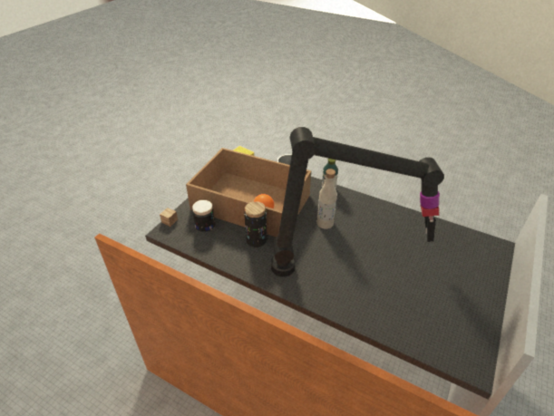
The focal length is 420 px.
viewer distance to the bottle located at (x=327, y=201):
1.4 metres.
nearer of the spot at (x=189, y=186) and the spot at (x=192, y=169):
The spot at (x=189, y=186).
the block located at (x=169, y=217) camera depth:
1.5 metres.
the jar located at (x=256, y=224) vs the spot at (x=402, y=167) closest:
The spot at (x=402, y=167).
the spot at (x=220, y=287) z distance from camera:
2.1 metres.
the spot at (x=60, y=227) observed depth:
2.4 metres.
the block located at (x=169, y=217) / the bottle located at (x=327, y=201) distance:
0.6 metres.
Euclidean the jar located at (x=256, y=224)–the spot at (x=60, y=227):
1.6 metres.
